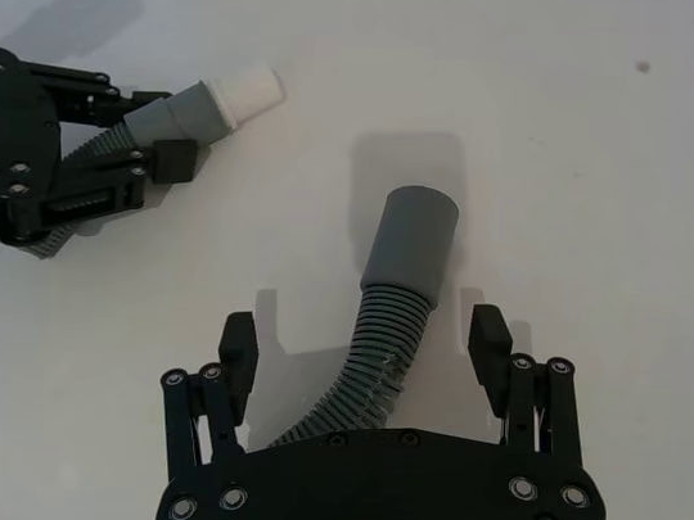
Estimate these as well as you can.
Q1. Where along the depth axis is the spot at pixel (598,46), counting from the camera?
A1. around 20.9 centimeters

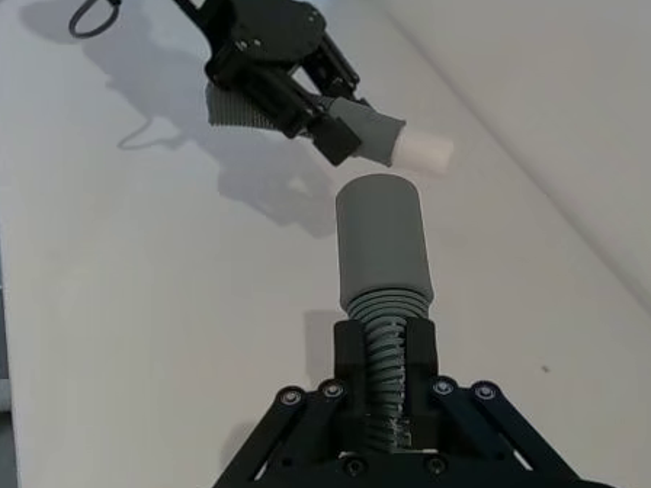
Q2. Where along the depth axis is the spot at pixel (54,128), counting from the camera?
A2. around 42.6 centimeters

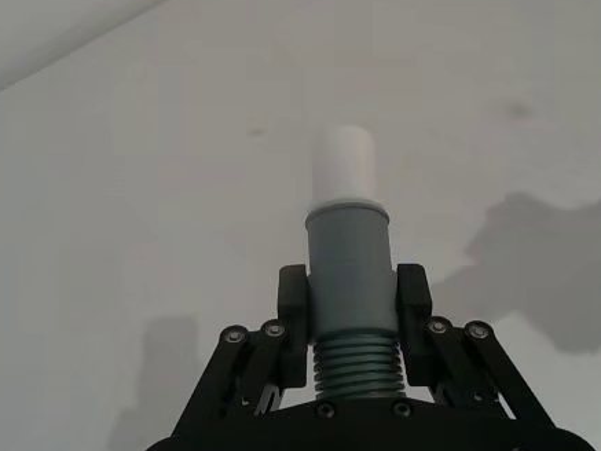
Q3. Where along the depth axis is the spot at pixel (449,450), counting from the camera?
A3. around 9.4 centimeters

